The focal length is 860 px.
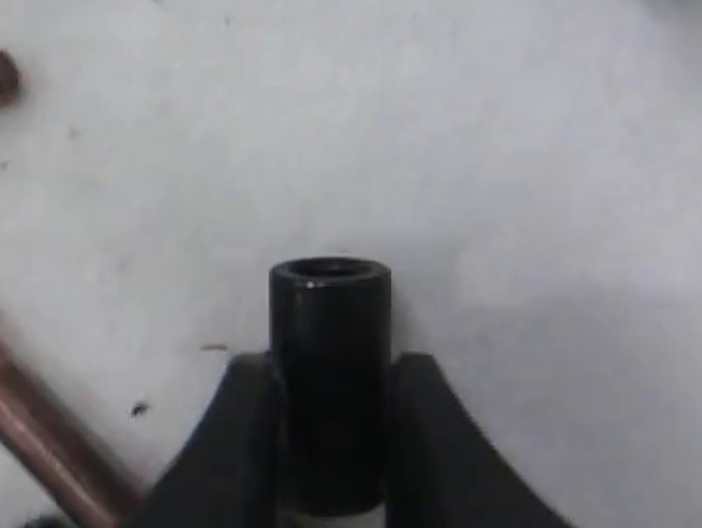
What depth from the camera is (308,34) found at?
14.1cm

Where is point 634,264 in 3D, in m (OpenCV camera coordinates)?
(0.047, 0.000, 0.146)

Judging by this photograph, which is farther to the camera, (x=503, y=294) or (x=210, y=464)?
(x=503, y=294)

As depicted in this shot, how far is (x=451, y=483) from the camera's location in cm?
8.2

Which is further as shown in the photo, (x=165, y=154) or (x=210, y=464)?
(x=165, y=154)

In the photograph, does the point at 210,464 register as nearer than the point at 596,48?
Yes

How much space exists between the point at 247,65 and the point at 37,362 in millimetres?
68

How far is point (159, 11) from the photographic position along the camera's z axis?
0.468ft

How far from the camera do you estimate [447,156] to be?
144mm

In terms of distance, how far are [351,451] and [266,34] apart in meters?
0.070

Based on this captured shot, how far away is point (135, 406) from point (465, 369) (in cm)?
6.1

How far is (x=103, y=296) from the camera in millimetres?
156

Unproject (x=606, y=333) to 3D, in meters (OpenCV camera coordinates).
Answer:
(0.043, 0.012, 0.149)

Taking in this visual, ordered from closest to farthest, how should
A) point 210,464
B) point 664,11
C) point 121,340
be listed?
point 210,464, point 664,11, point 121,340

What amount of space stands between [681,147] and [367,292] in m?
0.062

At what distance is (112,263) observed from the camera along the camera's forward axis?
15.4 cm

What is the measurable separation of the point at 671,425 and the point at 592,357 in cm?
1.8

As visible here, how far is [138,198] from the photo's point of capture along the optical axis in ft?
0.495

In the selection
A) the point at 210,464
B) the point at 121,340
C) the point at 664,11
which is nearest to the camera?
the point at 210,464

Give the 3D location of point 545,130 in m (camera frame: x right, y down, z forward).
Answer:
(0.032, -0.022, 0.142)

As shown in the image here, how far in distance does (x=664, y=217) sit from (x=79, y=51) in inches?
4.06

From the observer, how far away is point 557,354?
0.494 ft

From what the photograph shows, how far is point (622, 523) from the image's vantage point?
0.157 metres
